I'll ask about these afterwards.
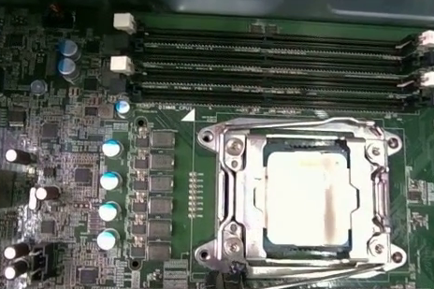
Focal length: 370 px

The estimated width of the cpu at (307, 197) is 0.04m.
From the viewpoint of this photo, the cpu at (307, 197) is 0.17m away.
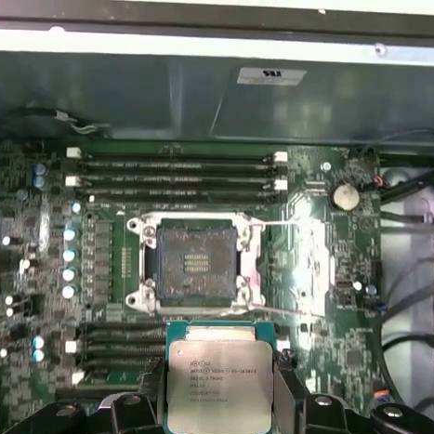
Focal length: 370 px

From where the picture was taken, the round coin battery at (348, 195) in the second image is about 0.28m away.
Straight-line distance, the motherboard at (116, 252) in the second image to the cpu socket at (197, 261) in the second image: 0.06m.
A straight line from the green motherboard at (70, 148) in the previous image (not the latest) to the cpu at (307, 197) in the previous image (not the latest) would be 0.12m long.
